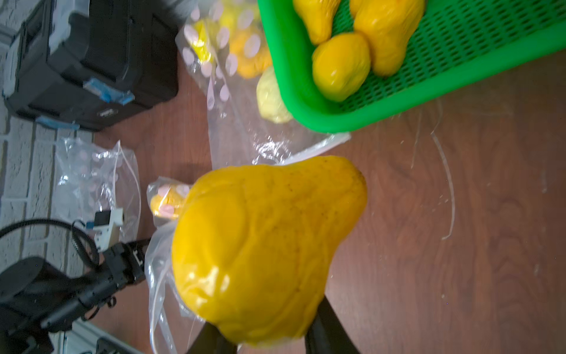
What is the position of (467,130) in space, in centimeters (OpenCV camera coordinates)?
(21.7, -4.5, 22.1)

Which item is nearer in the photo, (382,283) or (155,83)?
(382,283)

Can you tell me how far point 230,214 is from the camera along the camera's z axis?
0.203ft

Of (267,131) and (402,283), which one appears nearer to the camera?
(402,283)

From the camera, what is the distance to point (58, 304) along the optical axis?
311 millimetres

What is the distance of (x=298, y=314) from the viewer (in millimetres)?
67

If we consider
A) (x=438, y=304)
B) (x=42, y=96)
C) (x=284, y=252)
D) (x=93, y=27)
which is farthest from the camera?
(x=42, y=96)

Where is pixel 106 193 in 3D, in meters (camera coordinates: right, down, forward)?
(-0.388, 0.042, 0.460)

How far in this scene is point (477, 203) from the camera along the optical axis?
0.214 m

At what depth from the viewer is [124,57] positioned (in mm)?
348

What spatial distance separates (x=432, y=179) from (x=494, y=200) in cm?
5.5

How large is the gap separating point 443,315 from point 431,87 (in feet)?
0.745

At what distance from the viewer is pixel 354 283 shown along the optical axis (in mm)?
260

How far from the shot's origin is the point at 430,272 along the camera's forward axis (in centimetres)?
22.7

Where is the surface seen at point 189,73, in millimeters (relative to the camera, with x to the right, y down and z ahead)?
(-186, -206, 436)

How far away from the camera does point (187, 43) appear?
361 mm

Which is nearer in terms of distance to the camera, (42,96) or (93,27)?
(93,27)

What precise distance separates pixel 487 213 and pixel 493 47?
16.5cm

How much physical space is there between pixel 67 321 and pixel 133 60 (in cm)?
42.0

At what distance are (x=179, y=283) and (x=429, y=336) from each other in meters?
0.295

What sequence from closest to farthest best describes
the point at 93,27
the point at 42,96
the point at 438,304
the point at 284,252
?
the point at 284,252 < the point at 438,304 < the point at 93,27 < the point at 42,96

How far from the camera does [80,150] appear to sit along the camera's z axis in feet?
1.656

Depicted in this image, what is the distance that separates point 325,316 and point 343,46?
0.241 metres
